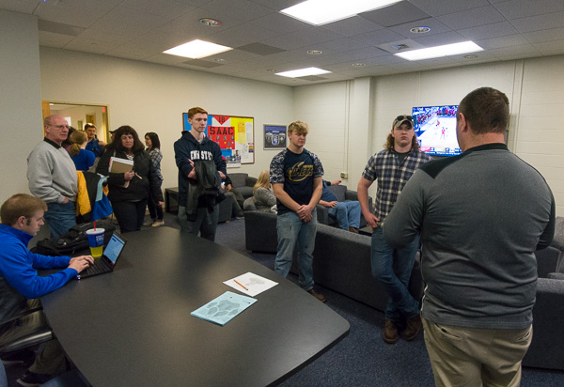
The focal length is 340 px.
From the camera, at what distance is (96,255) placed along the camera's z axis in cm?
202

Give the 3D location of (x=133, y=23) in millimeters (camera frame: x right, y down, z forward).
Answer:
(-1691, -1936, 3873)

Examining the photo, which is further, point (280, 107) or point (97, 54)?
point (280, 107)

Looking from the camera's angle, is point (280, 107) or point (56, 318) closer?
point (56, 318)

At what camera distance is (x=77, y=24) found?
394 centimetres

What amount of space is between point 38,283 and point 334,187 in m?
4.90

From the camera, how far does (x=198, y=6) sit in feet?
11.0

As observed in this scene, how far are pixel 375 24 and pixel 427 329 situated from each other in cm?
355

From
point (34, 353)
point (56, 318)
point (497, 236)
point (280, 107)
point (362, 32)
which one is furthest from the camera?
point (280, 107)

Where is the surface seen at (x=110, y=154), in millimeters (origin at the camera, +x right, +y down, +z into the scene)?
(-1663, -378, 3309)

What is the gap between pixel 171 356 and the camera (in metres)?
1.13

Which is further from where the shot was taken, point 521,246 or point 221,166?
point 221,166

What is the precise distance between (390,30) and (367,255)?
2.80 metres

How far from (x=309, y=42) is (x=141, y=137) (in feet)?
11.2

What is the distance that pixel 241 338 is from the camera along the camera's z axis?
123cm

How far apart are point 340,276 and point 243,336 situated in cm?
198

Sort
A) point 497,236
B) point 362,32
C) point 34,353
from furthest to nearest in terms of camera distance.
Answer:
point 362,32
point 34,353
point 497,236

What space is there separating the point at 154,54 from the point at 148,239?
4.07 meters

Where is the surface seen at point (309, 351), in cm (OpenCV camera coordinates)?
(9, 54, 116)

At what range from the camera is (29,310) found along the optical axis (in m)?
1.67

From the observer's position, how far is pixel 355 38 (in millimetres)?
4367

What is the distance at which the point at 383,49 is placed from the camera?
4.94 metres

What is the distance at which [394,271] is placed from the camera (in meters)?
2.47
